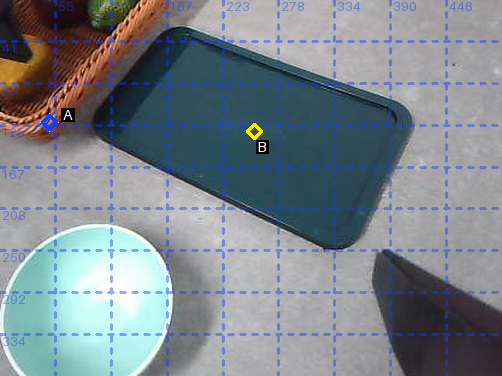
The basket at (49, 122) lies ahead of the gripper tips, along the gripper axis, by 33.6 centimeters.
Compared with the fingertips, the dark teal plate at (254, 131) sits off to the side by 7.6 centimeters to the right.
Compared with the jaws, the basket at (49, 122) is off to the left.
